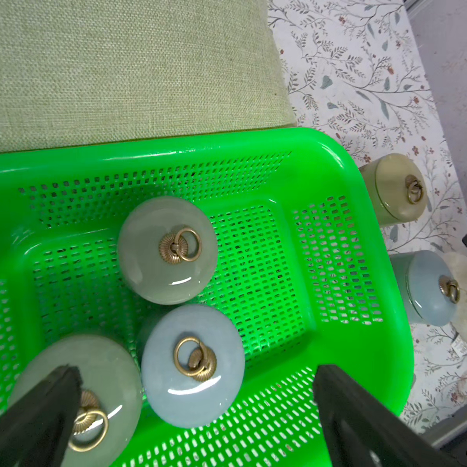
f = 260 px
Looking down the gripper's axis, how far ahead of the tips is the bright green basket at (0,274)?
~117 mm
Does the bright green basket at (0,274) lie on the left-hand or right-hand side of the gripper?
left
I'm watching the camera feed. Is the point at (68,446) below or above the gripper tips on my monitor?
below
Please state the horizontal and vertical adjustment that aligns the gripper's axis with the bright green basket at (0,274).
170 mm to the left and 41 mm down
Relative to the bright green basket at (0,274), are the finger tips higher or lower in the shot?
lower
